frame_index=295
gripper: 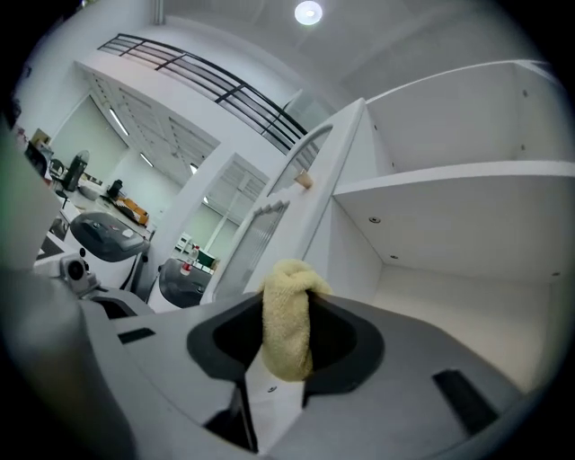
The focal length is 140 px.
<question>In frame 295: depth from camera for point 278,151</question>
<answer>1.7 metres.</answer>
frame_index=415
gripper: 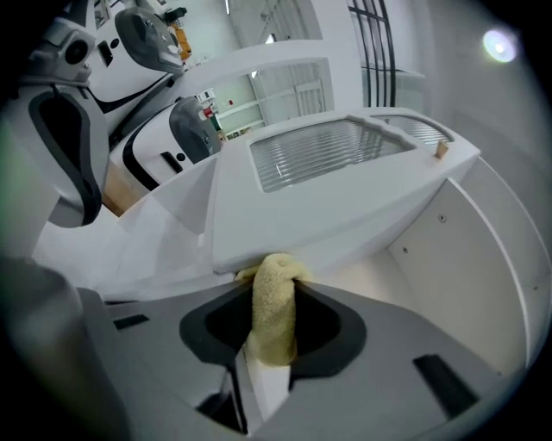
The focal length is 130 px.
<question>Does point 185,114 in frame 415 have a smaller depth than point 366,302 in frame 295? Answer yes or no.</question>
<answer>No.</answer>
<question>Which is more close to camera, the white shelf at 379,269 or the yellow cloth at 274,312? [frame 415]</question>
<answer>The yellow cloth.</answer>
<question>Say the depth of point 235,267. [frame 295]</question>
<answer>0.3 metres.</answer>
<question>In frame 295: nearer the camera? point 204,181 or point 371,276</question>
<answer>Point 371,276.</answer>
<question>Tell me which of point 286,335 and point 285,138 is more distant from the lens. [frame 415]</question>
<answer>Point 285,138.</answer>
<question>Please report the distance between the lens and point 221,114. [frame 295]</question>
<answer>1.3 metres.</answer>
